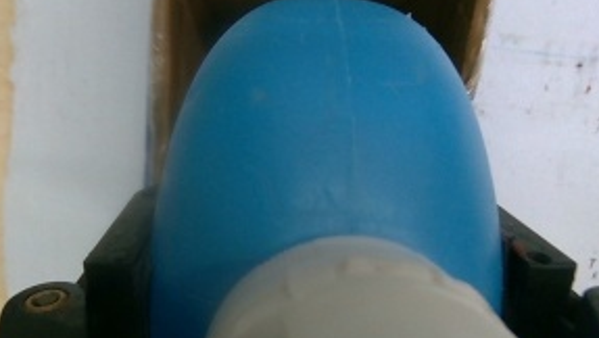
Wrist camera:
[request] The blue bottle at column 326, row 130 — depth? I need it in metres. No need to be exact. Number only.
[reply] 0.07
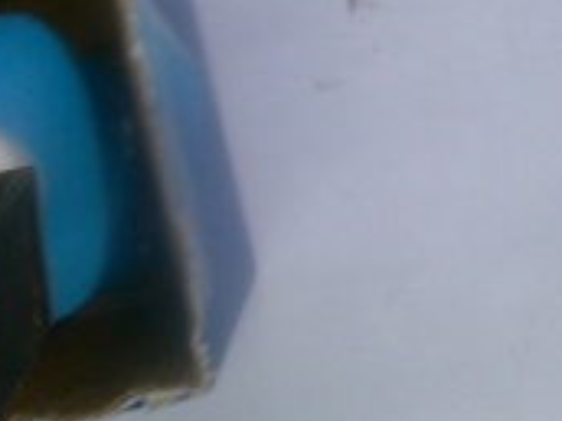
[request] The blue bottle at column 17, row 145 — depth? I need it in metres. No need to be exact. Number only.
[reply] 0.16
